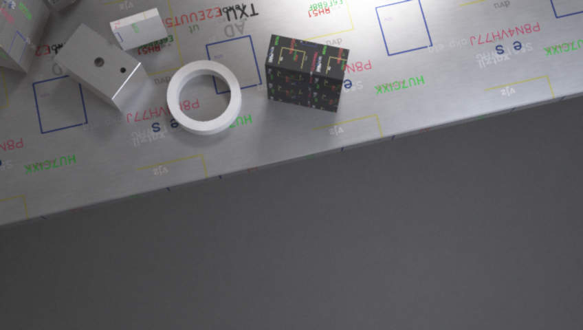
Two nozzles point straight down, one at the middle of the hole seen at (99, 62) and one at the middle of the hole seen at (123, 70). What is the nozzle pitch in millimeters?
35
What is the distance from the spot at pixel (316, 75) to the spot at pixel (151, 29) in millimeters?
267
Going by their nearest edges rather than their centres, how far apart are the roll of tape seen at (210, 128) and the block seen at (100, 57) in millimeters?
38
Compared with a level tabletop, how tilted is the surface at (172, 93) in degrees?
0
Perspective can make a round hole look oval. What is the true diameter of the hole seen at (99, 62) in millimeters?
14
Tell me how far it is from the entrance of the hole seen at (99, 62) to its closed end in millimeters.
24
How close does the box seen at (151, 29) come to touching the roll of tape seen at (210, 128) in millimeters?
59
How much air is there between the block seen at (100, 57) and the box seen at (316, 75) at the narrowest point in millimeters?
173
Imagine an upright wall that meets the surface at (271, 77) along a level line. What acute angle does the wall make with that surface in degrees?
0
